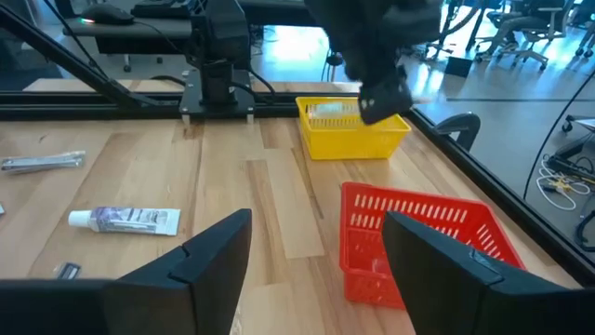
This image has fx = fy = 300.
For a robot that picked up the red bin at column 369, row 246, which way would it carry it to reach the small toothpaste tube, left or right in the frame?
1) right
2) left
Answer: 2
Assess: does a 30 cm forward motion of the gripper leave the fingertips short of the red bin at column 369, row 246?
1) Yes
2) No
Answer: 2
